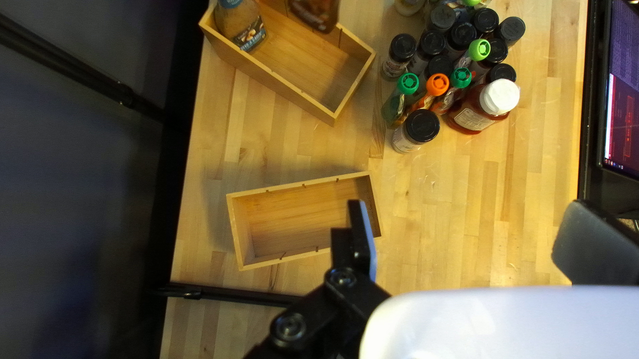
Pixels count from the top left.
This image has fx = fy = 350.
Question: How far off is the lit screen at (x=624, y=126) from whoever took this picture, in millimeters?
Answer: Looks like 709 millimeters.

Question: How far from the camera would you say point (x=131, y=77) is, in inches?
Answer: The camera is 29.7 inches from point (x=131, y=77).

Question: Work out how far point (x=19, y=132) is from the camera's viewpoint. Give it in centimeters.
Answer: 50.0 centimeters.

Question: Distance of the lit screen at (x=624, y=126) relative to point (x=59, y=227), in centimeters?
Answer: 107.7 centimeters

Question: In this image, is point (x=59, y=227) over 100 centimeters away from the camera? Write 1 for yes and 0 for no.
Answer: 0

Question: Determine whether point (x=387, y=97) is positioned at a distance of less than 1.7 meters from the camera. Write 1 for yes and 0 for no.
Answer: 1

